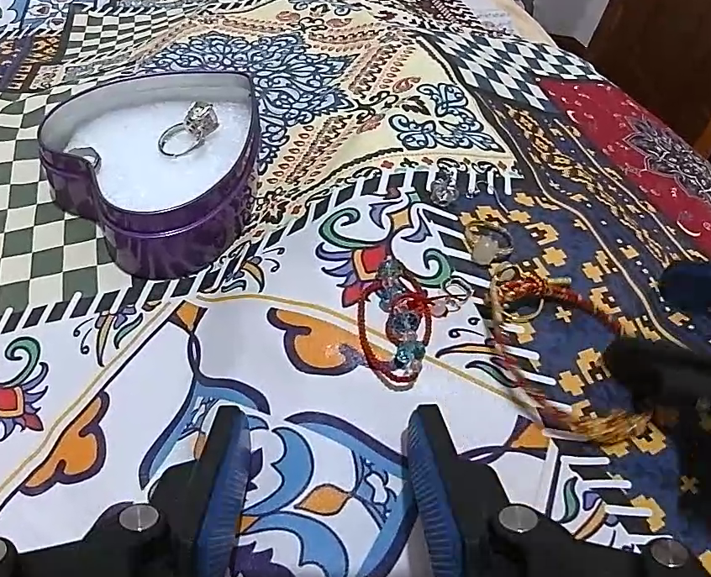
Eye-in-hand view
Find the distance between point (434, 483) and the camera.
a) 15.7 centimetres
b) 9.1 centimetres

b

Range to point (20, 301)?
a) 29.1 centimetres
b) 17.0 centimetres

b

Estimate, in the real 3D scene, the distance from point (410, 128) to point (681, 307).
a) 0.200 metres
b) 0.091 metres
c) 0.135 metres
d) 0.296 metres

c

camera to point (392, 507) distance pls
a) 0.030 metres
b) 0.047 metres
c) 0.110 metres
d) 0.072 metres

c

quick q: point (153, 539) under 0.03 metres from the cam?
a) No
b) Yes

a

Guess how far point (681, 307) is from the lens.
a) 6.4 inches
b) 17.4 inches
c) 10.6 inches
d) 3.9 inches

a

